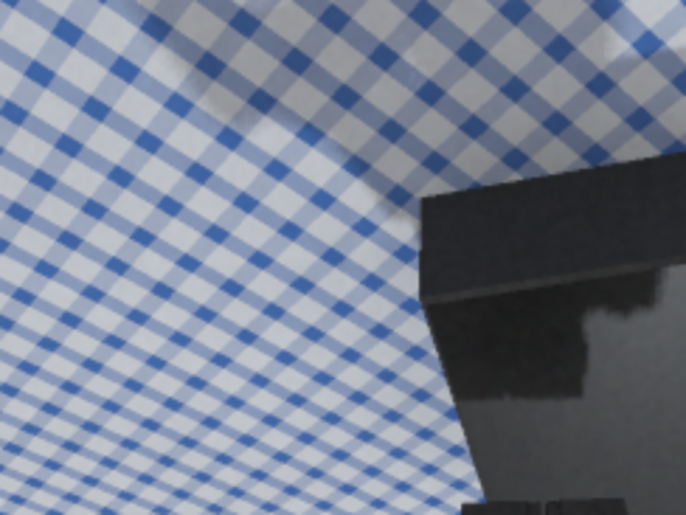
Comparing the point at (268, 429) with the point at (428, 52), the object at greater depth is the point at (268, 429).
Relative to the camera, the box located at (600, 339) sits at a depth of 5.1 in.
Between the point at (428, 212) and the point at (153, 364), the object deeper in the scene is the point at (153, 364).
Between the box located at (600, 339) and the point at (428, 52), the distance is 1.8 in.
Seen from the camera, the point at (619, 249) lies at a depth of 4.9 in.
The distance of the point at (153, 364) from the point at (268, 429) is about 1.0 in.
